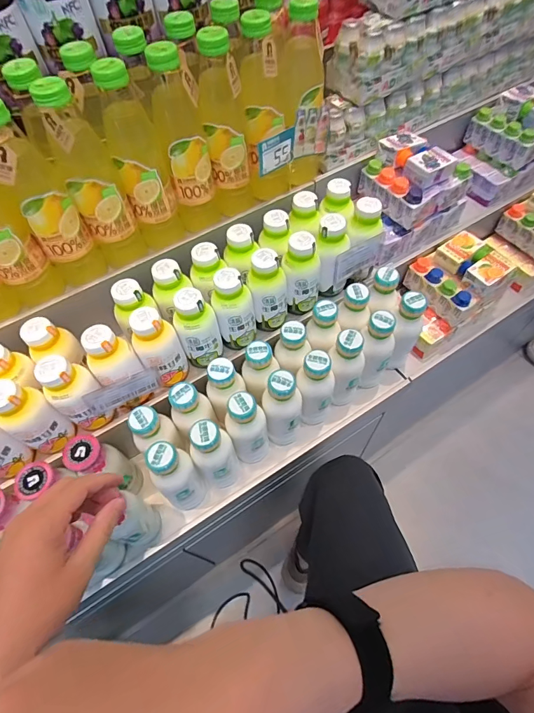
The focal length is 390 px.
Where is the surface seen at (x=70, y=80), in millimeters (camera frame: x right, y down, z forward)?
(-240, -336, 476)

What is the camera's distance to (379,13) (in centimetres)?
61.8

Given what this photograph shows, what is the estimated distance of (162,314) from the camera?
608mm

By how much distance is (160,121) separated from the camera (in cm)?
51.1

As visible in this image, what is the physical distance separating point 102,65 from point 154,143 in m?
0.101

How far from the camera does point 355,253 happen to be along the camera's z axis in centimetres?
65.1

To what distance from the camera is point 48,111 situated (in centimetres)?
41.7

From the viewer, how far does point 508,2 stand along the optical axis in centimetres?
68.3

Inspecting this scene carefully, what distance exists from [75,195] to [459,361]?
1.296 meters

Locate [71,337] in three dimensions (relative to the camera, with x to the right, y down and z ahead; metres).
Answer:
(-0.277, -0.028, 0.554)

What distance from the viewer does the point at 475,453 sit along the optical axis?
4.452 feet

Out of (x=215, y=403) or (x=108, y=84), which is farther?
(x=215, y=403)

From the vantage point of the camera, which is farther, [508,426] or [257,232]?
[508,426]

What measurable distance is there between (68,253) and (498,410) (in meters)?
1.403

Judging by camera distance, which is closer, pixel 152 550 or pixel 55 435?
pixel 55 435

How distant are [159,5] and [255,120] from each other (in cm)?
20.1

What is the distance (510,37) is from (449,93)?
5.81 inches

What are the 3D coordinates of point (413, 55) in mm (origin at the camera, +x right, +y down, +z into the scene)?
(241, -493, 641)

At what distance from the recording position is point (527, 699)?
247 mm

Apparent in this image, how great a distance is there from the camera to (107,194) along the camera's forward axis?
507 millimetres

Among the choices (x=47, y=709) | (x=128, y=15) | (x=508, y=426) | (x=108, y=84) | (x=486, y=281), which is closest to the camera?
(x=47, y=709)

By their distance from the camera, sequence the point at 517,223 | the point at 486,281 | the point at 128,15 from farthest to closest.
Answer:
1. the point at 517,223
2. the point at 486,281
3. the point at 128,15

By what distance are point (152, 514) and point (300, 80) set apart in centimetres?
68.8
